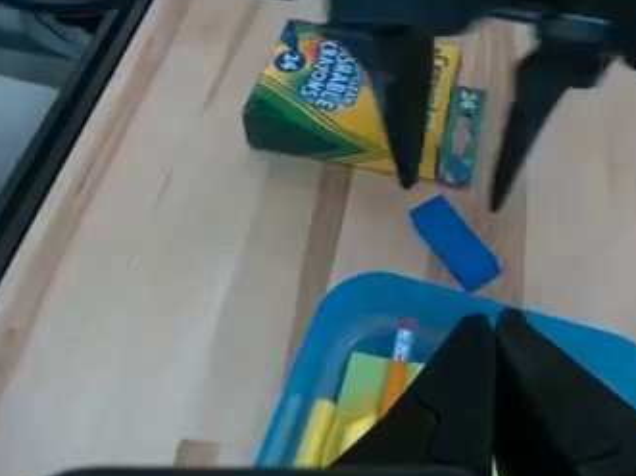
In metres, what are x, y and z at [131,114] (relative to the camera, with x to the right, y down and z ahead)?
(-0.097, -0.066, 0.350)

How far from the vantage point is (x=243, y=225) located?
309mm

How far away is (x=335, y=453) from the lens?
0.779 feet

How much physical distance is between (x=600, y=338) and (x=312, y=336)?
0.384 ft

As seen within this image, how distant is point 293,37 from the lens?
335mm

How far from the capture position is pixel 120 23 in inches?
15.20

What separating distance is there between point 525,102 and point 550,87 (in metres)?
0.01

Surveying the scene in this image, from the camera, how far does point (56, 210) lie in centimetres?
31.8

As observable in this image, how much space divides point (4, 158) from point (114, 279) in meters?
0.23

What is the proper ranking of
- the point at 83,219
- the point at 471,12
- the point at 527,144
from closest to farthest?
the point at 471,12, the point at 527,144, the point at 83,219

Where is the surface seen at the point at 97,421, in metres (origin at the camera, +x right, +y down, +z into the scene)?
(-0.086, 0.073, 0.262)

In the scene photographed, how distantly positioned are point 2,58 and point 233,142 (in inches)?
36.49

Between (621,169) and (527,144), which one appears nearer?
(527,144)

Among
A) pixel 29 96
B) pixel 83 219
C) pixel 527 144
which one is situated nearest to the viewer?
pixel 527 144

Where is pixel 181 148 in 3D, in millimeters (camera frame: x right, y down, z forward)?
(-69, -46, 336)

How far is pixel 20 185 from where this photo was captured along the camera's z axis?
324 millimetres

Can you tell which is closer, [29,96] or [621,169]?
[621,169]

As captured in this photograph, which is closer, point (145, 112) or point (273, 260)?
point (273, 260)

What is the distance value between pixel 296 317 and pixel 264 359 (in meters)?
0.02

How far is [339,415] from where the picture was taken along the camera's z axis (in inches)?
9.74

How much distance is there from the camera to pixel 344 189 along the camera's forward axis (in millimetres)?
318

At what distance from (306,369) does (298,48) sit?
17.0 centimetres

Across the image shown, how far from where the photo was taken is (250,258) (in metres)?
0.30
